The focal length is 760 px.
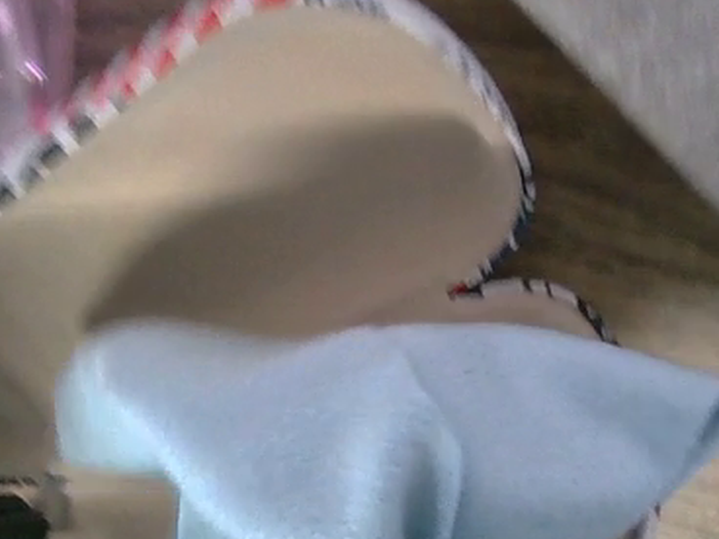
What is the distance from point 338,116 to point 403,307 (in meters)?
0.037

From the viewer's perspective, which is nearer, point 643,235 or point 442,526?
point 442,526

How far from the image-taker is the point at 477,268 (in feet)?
0.409

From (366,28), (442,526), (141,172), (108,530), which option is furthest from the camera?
(108,530)

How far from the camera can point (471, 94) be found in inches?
4.06

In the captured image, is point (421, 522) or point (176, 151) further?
point (176, 151)

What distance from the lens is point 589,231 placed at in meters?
0.130

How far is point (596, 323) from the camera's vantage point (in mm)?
129

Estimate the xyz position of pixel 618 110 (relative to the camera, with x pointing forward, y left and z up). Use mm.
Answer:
(125, -42, 26)

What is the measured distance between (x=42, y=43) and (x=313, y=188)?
0.081m

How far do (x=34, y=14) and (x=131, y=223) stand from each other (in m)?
0.062

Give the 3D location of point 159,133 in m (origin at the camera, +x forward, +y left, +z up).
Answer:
(0.119, 0.030, 0.020)

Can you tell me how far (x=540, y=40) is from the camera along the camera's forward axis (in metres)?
0.127

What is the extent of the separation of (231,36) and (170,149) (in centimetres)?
2.2

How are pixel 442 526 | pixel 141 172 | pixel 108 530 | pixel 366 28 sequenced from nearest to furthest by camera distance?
pixel 442 526, pixel 366 28, pixel 141 172, pixel 108 530

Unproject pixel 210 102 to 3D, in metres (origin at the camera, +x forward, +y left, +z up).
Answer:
(0.114, 0.022, 0.024)

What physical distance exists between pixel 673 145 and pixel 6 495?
0.156 meters

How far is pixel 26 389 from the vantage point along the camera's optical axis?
155 millimetres

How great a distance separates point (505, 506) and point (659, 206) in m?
0.068

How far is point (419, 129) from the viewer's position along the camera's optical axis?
0.354ft

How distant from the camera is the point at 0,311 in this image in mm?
145

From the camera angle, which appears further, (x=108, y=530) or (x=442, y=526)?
(x=108, y=530)

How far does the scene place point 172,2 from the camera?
0.152m
